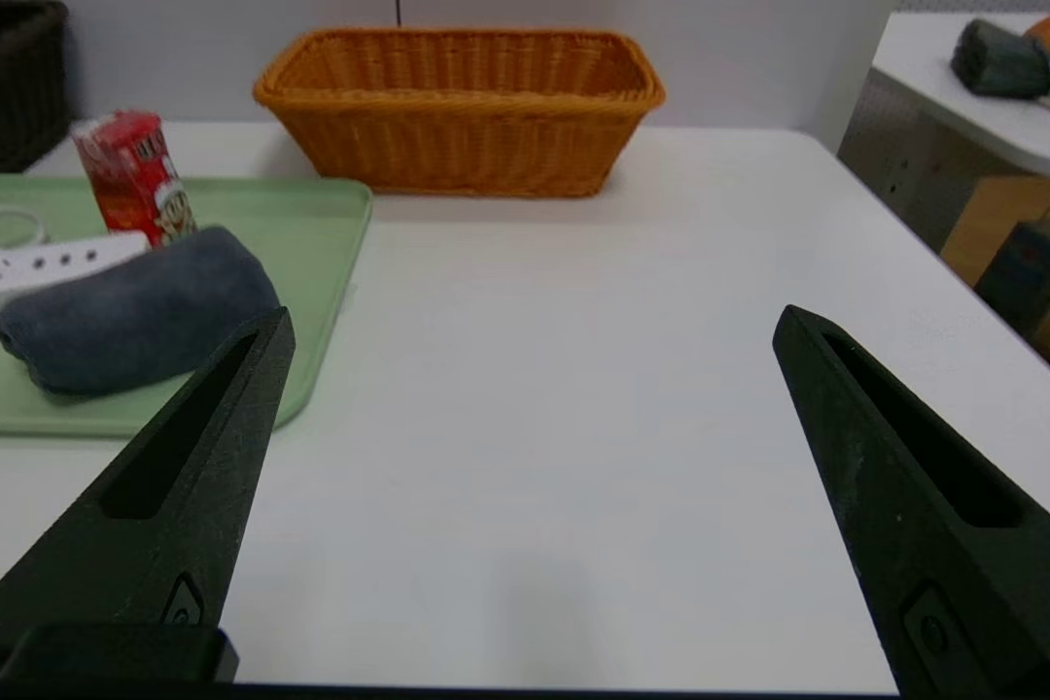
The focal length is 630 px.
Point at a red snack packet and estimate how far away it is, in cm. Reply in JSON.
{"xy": [120, 142], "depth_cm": 36.3}
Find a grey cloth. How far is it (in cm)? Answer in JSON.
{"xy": [116, 329], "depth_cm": 29.4}
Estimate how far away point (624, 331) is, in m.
0.363
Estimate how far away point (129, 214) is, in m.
0.394
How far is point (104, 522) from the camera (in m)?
0.071
